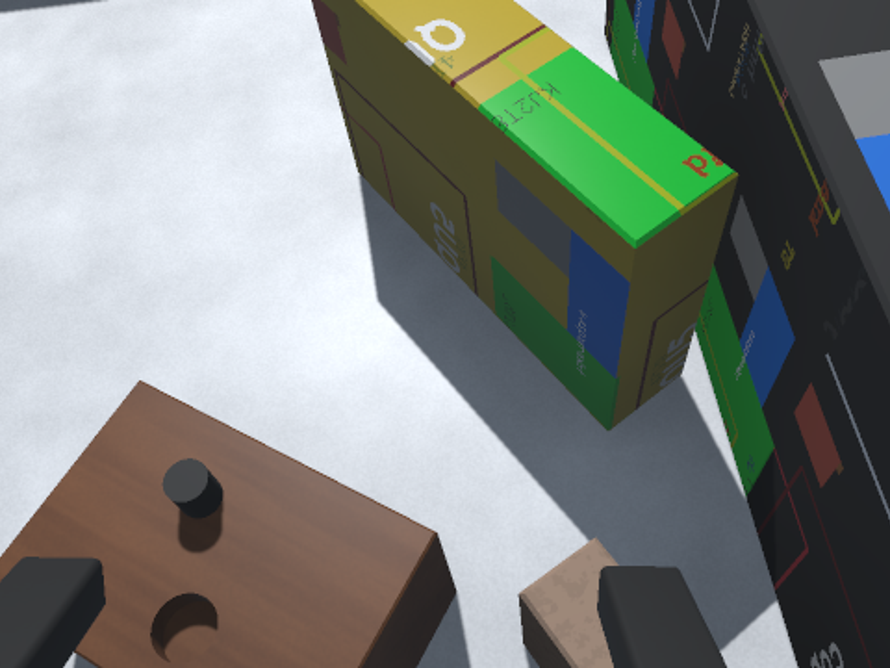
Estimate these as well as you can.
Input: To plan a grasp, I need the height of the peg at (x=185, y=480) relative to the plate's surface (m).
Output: 0.009
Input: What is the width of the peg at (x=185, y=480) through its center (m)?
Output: 0.008
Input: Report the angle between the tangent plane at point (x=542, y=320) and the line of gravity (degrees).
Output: 0
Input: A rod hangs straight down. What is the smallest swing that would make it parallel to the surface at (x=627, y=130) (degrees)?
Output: 90
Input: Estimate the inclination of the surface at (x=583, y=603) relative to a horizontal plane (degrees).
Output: 0
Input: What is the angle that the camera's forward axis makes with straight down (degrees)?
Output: 31
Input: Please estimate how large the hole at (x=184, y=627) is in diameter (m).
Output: 0.012
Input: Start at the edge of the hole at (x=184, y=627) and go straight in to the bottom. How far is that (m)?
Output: 0.006
